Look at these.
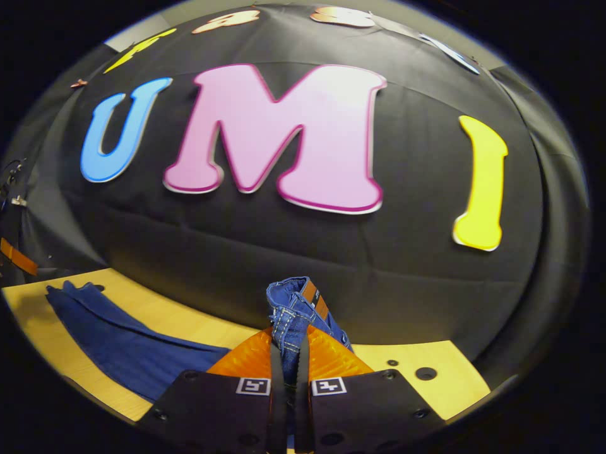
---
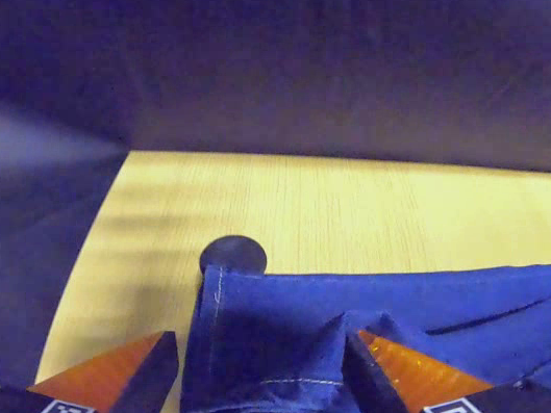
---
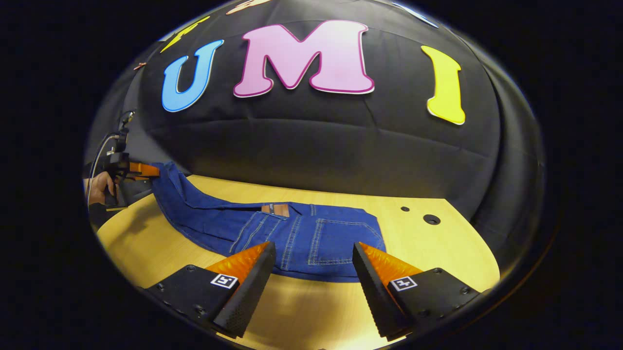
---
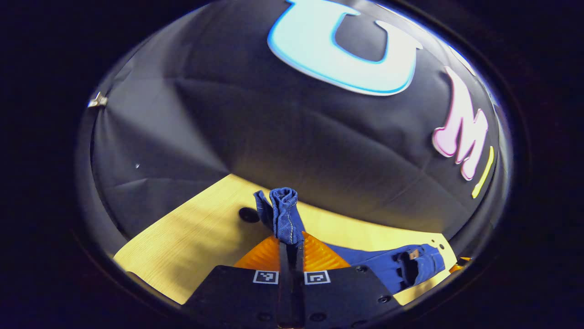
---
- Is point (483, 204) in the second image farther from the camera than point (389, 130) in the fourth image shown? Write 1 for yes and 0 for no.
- 1
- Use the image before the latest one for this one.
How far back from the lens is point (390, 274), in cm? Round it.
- ~8 cm
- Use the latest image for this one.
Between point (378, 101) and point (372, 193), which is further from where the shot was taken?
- Point (372, 193)
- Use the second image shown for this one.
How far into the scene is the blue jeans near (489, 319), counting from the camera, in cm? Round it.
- ~23 cm
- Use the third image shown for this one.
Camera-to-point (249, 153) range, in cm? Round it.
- ~45 cm
